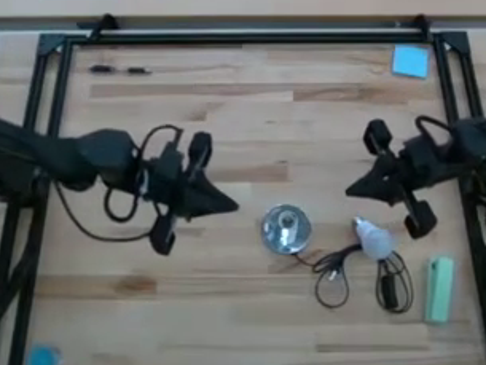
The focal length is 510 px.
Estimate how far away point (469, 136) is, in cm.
70.9
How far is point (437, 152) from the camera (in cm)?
77.9
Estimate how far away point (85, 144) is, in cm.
69.2
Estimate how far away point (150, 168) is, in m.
0.75
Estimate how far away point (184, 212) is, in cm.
72.7
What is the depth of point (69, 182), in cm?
75.0
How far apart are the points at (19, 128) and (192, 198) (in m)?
0.27
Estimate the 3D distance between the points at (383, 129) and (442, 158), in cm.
9.7
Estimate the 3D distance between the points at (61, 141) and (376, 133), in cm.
48.1
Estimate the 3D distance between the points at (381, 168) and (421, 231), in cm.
10.7
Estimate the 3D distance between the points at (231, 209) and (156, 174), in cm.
12.7
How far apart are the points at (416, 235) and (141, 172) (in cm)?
41.4
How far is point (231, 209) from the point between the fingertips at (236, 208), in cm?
0.9
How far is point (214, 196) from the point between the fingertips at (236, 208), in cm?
3.7
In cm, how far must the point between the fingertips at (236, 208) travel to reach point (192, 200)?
6.8
